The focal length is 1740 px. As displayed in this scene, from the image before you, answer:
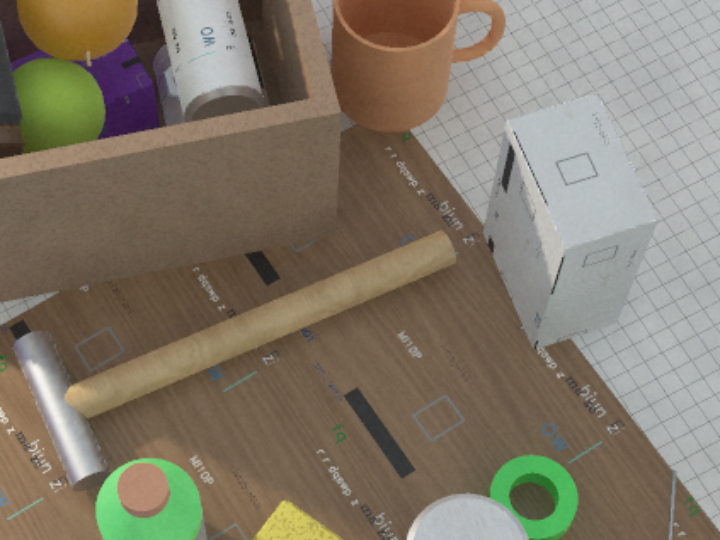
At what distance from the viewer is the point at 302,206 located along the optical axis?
1178 millimetres

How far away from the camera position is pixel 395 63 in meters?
1.183

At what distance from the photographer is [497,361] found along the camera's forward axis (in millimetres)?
1192

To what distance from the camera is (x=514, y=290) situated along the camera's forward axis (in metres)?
1.196

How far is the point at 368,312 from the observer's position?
120.5cm

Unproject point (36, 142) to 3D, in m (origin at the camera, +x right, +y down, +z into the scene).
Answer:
(-0.209, -0.083, 1.117)

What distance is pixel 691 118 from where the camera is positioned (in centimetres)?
128.0

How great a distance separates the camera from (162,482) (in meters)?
1.008

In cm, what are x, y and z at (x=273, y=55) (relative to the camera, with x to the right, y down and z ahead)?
(-6.4, -15.7, 127.7)

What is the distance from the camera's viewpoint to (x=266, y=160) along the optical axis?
3.638ft

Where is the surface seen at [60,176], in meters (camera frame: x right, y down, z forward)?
(-0.184, -0.058, 1.064)

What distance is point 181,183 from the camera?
1.108m
